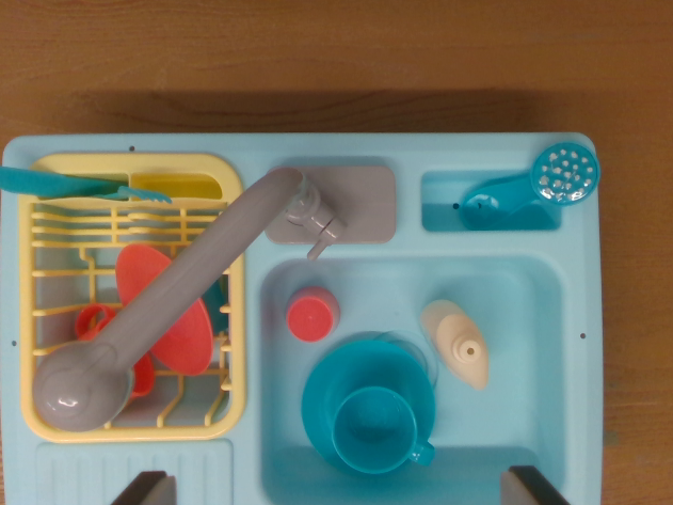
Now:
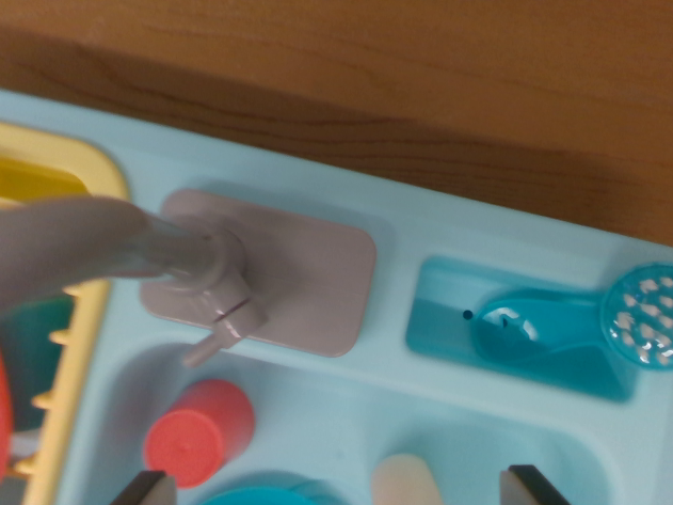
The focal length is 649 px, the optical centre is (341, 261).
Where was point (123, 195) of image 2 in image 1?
[237, 180]
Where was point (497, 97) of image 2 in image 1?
[442, 59]
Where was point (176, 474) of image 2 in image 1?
[309, 335]
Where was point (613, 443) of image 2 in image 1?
[556, 254]
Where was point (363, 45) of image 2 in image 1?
[343, 45]
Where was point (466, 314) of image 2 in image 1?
[455, 206]
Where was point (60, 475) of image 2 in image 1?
[245, 348]
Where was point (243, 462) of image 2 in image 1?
[338, 333]
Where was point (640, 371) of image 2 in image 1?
[562, 208]
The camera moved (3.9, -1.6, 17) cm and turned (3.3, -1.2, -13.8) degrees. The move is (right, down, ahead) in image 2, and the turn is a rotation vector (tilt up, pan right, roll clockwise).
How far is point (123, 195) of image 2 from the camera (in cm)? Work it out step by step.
Match in image 1: (237, 180)
Lens distortion: small
With the camera's turn undone = (237, 180) rotated by (-3.3, 1.2, 13.8) degrees = (269, 197)
Parallax in x = 269 − 123 = 146 px
Pixels from centre = 269 − 341 = -72 px
Depth = (focal length × move right − pixels from centre × move ahead) ÷ parallax = (649 × 3.9 − (-72) × 17) ÷ 146 = (2531.1 − (-1224)) ÷ 146 = 3755.1 ÷ 146 = 25.7 cm
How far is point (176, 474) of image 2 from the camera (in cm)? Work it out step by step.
Match in image 1: (309, 335)
Lens distortion: small
With the camera's turn undone = (309, 335) rotated by (-3.3, 1.2, 13.8) degrees = (301, 364)
Parallax in x = 301 − 176 = 125 px
Pixels from centre = 301 − 341 = -40 px
Depth = (focal length × move right − pixels from centre × move ahead) ÷ parallax = (649 × 3.9 − (-40) × 17) ÷ 125 = (2531.1 − (-680)) ÷ 125 = 3211.1 ÷ 125 = 25.7 cm
